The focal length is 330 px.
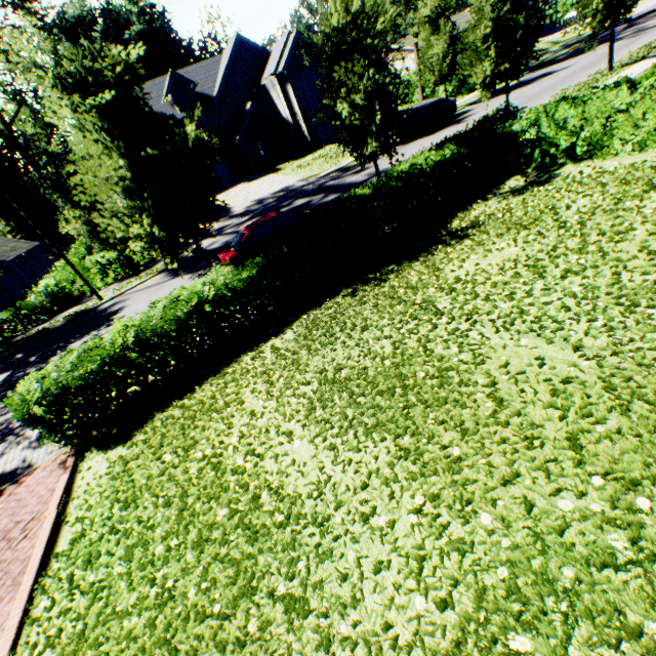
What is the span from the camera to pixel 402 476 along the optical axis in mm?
3324

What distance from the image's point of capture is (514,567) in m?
2.29

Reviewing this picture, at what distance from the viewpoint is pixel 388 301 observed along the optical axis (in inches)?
270

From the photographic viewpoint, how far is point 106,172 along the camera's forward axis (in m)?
8.21

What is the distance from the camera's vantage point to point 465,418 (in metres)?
3.65

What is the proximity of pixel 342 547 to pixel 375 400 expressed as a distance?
188 centimetres

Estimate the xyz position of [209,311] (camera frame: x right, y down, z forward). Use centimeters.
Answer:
(-300, -43, 832)

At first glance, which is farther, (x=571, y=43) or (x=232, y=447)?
(x=571, y=43)

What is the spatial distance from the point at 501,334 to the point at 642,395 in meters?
1.71

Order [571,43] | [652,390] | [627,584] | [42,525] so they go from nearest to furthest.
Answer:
[627,584] < [652,390] < [42,525] < [571,43]

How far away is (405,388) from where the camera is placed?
443 cm

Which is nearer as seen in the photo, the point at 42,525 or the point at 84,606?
the point at 84,606

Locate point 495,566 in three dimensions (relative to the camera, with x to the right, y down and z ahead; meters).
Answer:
(1.21, 1.71, 2.36)

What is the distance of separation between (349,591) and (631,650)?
185 centimetres

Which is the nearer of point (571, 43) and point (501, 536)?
point (501, 536)

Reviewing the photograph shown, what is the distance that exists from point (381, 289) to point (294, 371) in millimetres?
2870

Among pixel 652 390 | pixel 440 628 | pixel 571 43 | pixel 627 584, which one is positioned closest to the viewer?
pixel 627 584

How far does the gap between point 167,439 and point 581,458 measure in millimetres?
6140

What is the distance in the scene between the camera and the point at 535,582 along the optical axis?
213cm

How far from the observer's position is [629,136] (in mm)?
7699

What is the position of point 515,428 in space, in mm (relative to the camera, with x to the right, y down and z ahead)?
(1836, 991, 3219)

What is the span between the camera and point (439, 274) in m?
6.73

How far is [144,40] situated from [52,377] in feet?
248
